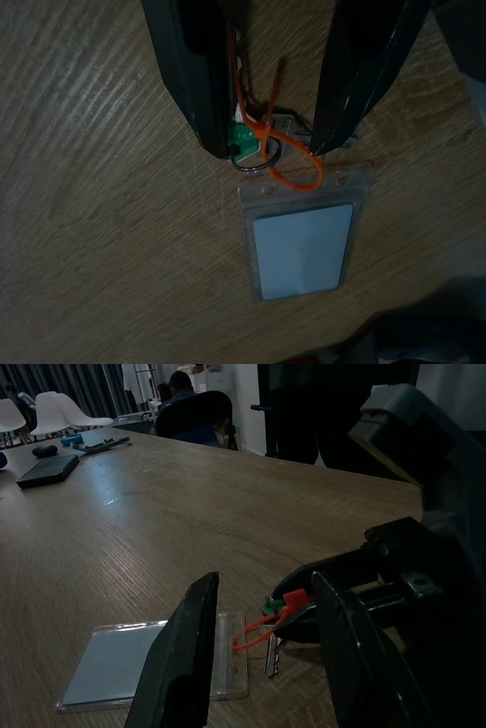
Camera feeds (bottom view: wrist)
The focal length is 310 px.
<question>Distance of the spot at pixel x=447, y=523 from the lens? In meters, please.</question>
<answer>0.153 m</answer>
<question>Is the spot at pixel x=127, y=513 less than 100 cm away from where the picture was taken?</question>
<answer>yes</answer>
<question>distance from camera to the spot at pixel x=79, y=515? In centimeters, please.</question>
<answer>42.7 cm</answer>
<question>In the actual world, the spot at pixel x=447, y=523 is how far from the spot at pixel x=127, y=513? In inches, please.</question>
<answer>14.5 in</answer>
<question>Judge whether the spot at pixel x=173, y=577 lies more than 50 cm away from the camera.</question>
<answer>no</answer>
